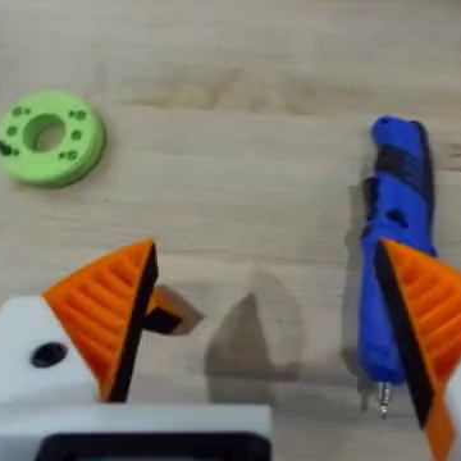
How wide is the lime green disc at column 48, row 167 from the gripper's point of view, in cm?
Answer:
8.5 centimeters
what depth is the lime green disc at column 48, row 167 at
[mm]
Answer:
389 millimeters
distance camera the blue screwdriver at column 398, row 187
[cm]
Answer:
35.1 centimeters
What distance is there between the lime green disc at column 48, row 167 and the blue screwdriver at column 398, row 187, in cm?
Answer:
28.3 centimeters
